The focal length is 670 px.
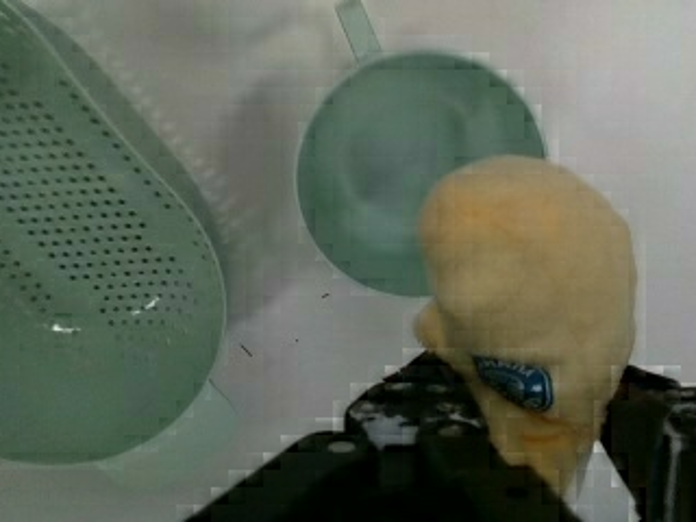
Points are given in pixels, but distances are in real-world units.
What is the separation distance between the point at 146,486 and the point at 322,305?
0.142 m

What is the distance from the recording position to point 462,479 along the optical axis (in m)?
0.089

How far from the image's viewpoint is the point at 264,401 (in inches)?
15.37

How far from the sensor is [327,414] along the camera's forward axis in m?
0.386

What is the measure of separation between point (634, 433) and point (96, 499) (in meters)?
0.339

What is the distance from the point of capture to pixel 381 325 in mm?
392

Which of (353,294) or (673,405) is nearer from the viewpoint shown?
(673,405)

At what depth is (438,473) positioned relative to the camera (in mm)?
97

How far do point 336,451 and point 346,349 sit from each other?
28.7 centimetres

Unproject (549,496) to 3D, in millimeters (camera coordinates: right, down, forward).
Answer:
(26, 30, 85)

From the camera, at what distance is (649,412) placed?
129 millimetres

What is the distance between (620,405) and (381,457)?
5.9 cm

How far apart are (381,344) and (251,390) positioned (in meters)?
0.080

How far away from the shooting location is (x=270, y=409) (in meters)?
0.389

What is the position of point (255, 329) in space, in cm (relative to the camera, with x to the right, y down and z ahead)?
(-5.4, 4.0, 40.0)

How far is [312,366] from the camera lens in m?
0.392

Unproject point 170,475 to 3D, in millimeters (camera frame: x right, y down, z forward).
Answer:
(-100, 121, 389)

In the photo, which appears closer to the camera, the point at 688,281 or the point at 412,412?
the point at 412,412

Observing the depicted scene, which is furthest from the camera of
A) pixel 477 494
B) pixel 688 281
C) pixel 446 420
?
pixel 688 281

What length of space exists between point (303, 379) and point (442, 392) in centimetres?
26.5

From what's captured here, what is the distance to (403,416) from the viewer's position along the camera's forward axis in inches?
4.84

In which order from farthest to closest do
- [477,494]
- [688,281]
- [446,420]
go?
1. [688,281]
2. [446,420]
3. [477,494]

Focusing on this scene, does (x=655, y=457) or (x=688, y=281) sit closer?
(x=655, y=457)
